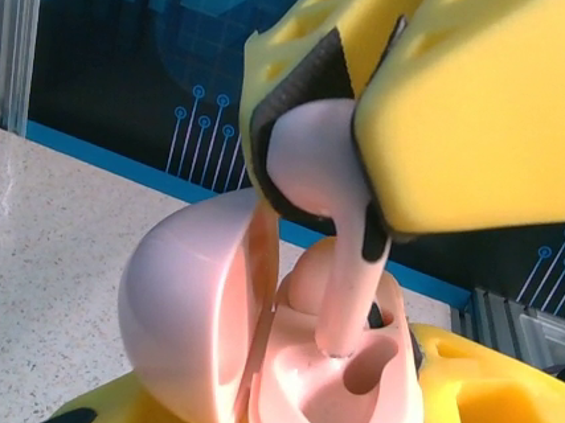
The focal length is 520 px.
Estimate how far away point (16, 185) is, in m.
0.602
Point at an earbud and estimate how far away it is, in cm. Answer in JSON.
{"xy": [319, 161], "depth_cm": 5.9}
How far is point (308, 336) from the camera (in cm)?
7.0
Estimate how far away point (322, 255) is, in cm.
8.0
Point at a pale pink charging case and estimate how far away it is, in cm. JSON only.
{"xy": [327, 399], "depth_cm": 6.4}
